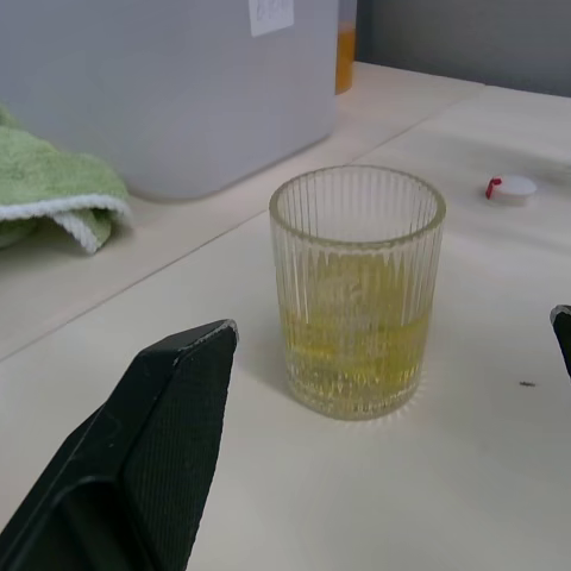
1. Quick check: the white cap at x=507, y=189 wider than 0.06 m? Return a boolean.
False
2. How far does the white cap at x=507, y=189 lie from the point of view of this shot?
37.9 cm.
